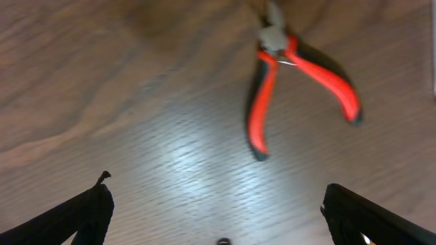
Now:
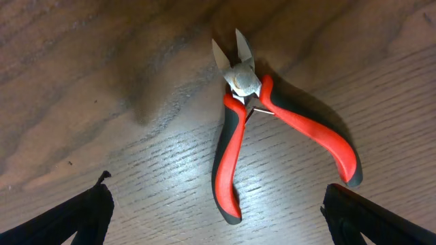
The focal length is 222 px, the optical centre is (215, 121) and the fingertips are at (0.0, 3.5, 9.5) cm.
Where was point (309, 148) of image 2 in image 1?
[322, 97]
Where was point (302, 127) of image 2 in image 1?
[319, 76]
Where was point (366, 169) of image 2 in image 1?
[366, 114]
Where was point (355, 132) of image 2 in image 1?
[356, 82]
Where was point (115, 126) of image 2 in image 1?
[170, 81]
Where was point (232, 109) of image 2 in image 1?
[265, 60]
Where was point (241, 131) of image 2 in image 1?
[272, 78]
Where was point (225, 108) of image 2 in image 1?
[258, 62]
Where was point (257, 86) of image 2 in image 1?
[285, 42]
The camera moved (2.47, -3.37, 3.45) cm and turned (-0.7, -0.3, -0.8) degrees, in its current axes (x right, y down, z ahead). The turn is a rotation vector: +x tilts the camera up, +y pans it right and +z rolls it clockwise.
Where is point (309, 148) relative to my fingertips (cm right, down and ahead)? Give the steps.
In image 1: (322, 97)
Lens distortion: small
Without the rotation = (322, 97) rotated by (0.7, 0.3, 0.8) degrees = (324, 96)
Disparity in y = 96 − 148 = -52 px
Pixels from centre = 96 − 121 = -25 px
Depth = (focal length × move down − pixels from centre × move ahead) / disparity = (222 × (-3.37) − (-25) × 3.45) / (-52) = (-748.14 − (-86.25)) / (-52) = -661.89 / (-52) = 12.7 cm
Right of the camera = (x − centre x) × depth / focal length = (309 − 215) × 12.7 / 222 = 5.4 cm
Down from the camera = (y − centre y) × depth / focal length = (148 − 121) × 12.7 / 222 = 1.5 cm
Offset = (right, down, depth) − fingertips = (5.4, 1.5, 12.7) − (0.0, 3.5, 9.5) = (5.4, -2.0, 3.2) cm
Between the fingers? no
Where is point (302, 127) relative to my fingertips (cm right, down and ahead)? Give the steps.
In image 1: (319, 76)
Lens distortion: small
Without the rotation = (319, 76) rotated by (0.7, 0.3, 0.8) degrees = (321, 75)
Disparity in y = 75 − 127 = -52 px
Pixels from centre = 75 − 121 = -46 px
Depth = (focal length × move down − pixels from centre × move ahead) / disparity = (222 × (-3.37) − (-46) × 3.45) / (-52) = (-748.14 − (-158.7)) / (-52) = -589.44 / (-52) = 11.3 cm
Right of the camera = (x − centre x) × depth / focal length = (302 − 215) × 11.3 / 222 = 4.4 cm
Down from the camera = (y − centre y) × depth / focal length = (127 − 121) × 11.3 / 222 = 0.3 cm
Offset = (right, down, depth) − fingertips = (4.4, 0.3, 11.3) − (0.0, 3.5, 9.5) = (4.4, -3.2, 1.8) cm
Between the fingers? no
